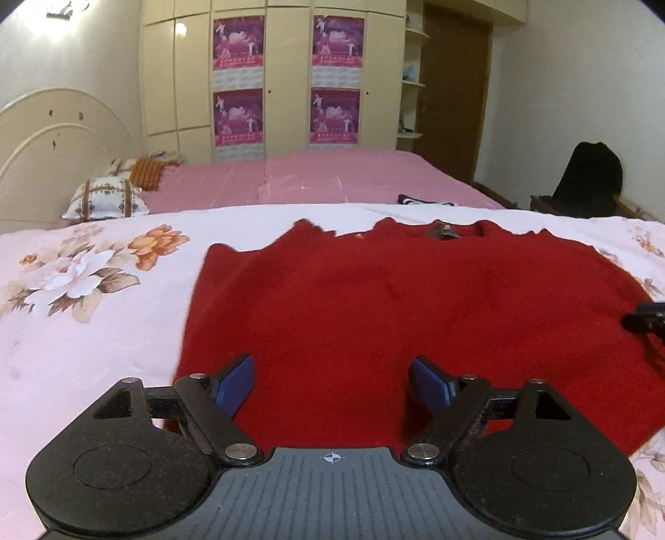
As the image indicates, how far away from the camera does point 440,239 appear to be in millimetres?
298

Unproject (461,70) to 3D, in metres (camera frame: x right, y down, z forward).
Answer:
(1.339, -2.295, 2.407)

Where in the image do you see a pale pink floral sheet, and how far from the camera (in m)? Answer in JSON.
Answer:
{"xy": [96, 324], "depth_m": 0.191}

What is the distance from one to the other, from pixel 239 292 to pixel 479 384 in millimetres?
150

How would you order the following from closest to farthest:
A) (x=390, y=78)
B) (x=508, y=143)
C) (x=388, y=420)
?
(x=388, y=420)
(x=390, y=78)
(x=508, y=143)

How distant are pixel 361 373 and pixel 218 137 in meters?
2.490

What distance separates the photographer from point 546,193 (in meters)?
2.257

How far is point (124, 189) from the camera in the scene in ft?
3.310

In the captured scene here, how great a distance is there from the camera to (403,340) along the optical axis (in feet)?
0.548

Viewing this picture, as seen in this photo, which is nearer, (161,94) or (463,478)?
(463,478)

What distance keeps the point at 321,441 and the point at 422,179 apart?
1.401 m

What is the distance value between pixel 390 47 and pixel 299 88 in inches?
32.59

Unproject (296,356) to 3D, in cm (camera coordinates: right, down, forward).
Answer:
(-1.8, 3.3, 15.5)

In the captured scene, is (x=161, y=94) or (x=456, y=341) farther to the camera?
(x=161, y=94)

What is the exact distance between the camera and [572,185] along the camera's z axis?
1.773 m

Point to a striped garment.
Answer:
(424, 200)

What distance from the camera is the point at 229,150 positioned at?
2188 mm

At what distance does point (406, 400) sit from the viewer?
13.8cm

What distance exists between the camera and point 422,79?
8.019 ft
